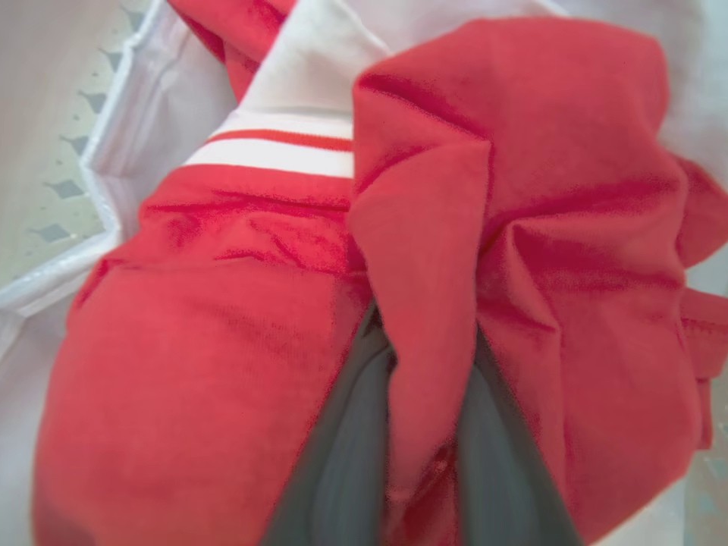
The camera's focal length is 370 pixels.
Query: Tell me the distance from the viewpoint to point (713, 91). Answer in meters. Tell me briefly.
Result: Seen from the camera, point (713, 91) lies at a depth of 0.119 m.
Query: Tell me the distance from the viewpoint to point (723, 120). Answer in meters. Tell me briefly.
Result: Seen from the camera, point (723, 120) lies at a depth of 0.120 m.
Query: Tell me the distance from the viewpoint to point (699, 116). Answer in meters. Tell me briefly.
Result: Seen from the camera, point (699, 116) lies at a depth of 0.124 m.
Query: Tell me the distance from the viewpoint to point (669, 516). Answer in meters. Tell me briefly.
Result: Seen from the camera, point (669, 516) lies at a depth of 0.117 m.
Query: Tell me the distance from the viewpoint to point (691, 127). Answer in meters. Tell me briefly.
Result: Seen from the camera, point (691, 127) lies at a depth of 0.126 m.
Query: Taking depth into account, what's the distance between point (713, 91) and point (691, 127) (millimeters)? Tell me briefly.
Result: From point (713, 91) to point (691, 127) it is 15 mm.
